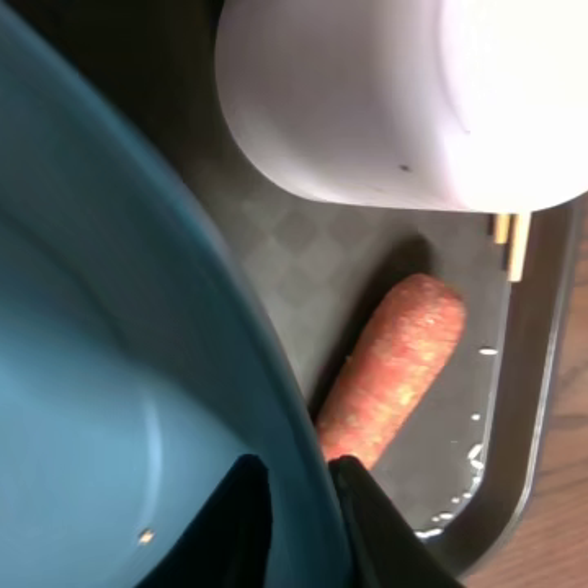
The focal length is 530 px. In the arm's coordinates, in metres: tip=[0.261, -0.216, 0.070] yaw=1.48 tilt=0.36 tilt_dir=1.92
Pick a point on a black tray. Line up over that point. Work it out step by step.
Black tray: pixel (325, 253)
Going straight down, the gripper lands at: (208, 332)
Error right in the picture ≈ 0.038 m
Error up in the picture ≈ 0.023 m
Picture right, in the arm's axes = (cos(yaw), sin(yaw)) = (cos(1.48), sin(1.48)) = (0.091, 0.996)
Picture up, in the arm's axes = (-sin(yaw), cos(yaw)) = (-0.996, 0.091)
Move = error right × picture right + error up × picture up = 0.038 × (0.091, 0.996) + 0.023 × (-0.996, 0.091) = (-0.019, 0.040) m
New position = tip + move = (0.261, -0.216) + (-0.019, 0.040) = (0.242, -0.176) m
Length of the move = √((-0.019)² + 0.040²) = 0.044 m
Lined up to begin with (within 0.02 m)? 0.044 ≥ 0.02, so no
